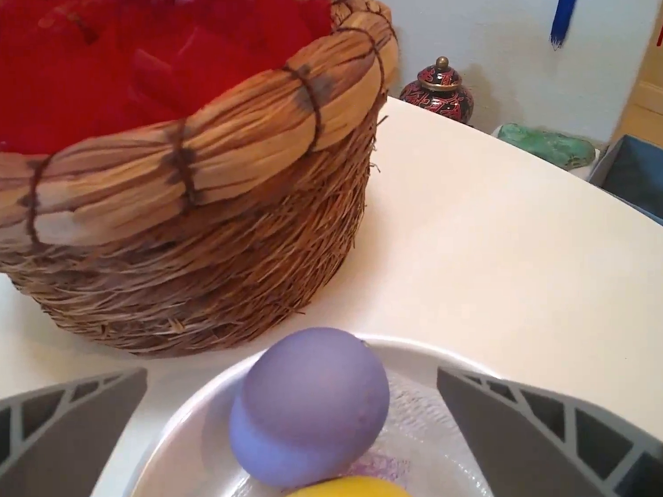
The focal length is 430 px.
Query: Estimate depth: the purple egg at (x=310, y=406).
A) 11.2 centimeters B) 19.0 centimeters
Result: A
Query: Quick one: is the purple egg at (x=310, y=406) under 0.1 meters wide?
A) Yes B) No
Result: A
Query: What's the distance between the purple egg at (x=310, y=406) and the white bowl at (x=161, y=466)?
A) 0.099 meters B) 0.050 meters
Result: B
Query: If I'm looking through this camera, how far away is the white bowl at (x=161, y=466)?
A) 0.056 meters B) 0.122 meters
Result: B
